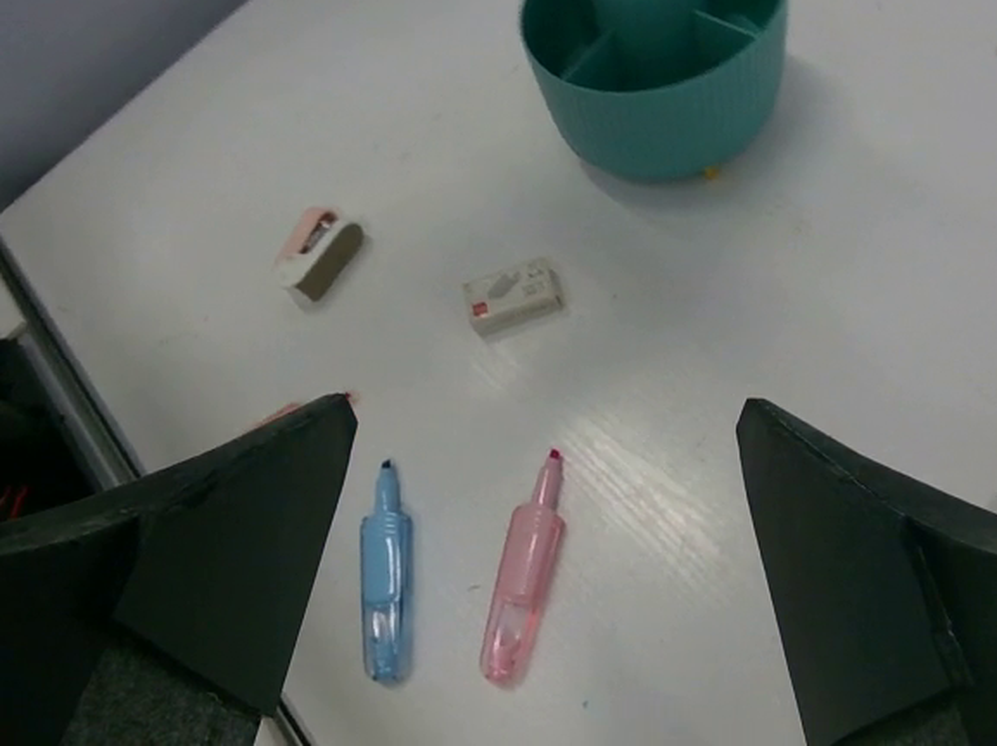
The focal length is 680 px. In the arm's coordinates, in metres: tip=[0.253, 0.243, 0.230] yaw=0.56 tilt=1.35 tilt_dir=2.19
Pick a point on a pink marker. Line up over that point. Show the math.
Pink marker: at (522, 574)
Going straight down, the gripper lands at: (671, 555)
Error right in the image ≈ -0.073 m
Error up in the image ≈ -0.009 m
Image right, in the arm's axes = (cos(yaw), sin(yaw)) = (cos(0.56), sin(0.56)) = (0.847, 0.531)
Image up, in the arm's axes = (-sin(yaw), cos(yaw)) = (-0.531, 0.847)
Move = error right * image right + error up * image up = -0.073 * (0.847, 0.531) + (-0.009) * (-0.531, 0.847) = (-0.057, -0.046) m
Target = tip + move = (0.253, 0.243) + (-0.057, -0.046) = (0.196, 0.197) m
Distance to move = sqrt((-0.057)^2 + (-0.046)^2) = 0.073 m
Lined up already (within 0.02 m)? 0.073 >= 0.02, so no
